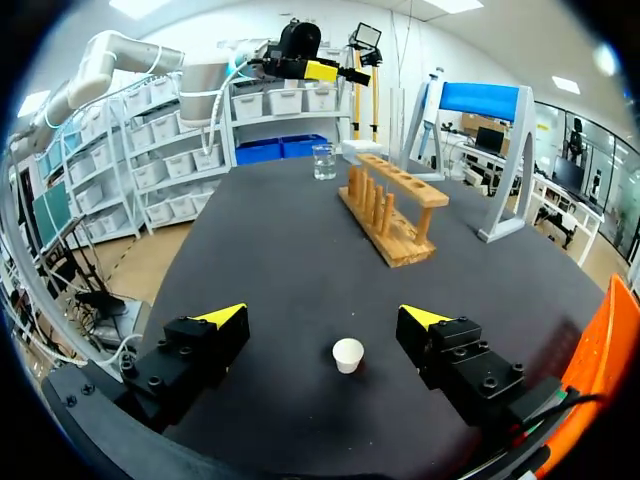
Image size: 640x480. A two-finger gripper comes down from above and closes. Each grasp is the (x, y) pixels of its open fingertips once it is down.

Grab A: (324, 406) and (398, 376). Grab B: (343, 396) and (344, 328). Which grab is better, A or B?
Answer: B

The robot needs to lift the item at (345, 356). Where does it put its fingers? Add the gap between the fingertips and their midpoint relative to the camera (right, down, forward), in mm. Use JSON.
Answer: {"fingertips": [[319, 357], [375, 362]], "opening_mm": 44, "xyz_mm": [18, 98, 142]}

